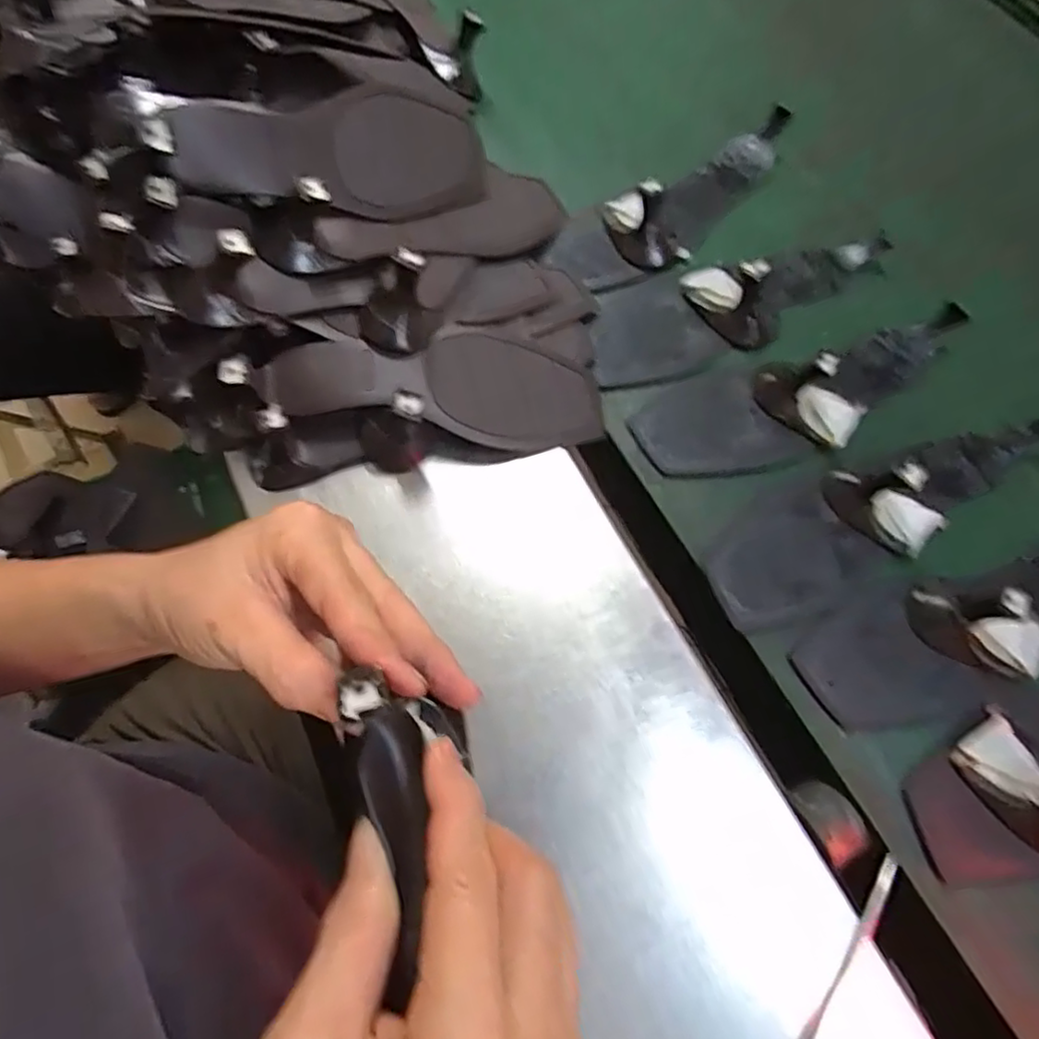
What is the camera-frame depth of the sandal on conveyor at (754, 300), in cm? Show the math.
Opposite edges: (592, 340), (879, 269)
True size across the view ~ 20.7 cm
Apparent size = sqrt((879 - 592)**2 + (340 - 269)**2) = 296 px
Focal length ~ 650 px
Distance from the camera = focal length * true size / apparent size = 650 * 20.7 / 296 = 45.5 cm
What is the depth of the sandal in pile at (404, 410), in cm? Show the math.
Opposite edges: (256, 425), (594, 378)
True size across the view ~ 21.8 cm
Apparent size = sqrt((594 - 256)**2 + (425 - 378)**2) = 341 px
Distance from the camera = focal length * true size / apparent size = 650 * 21.8 / 341 = 41.6 cm
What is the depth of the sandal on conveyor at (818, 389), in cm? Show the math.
Opposite edges: (627, 423), (968, 320)
True size across the view ~ 23.5 cm
Apparent size = sqrt((968 - 627)**2 + (423 - 320)**2) = 356 px
Distance from the camera = focal length * true size / apparent size = 650 * 23.5 / 356 = 42.9 cm
